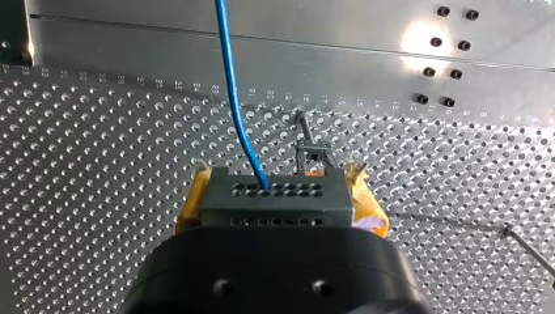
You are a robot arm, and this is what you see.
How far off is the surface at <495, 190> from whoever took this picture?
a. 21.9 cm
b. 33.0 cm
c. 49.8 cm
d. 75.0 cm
c
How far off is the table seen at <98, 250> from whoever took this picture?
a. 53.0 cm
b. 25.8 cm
a
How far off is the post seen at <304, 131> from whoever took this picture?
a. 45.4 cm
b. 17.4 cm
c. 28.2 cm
a
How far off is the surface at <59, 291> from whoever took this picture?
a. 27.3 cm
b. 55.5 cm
b
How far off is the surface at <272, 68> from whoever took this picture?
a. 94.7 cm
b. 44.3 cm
b
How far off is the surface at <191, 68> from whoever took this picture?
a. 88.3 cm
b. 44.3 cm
b
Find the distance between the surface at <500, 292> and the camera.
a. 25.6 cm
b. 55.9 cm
b
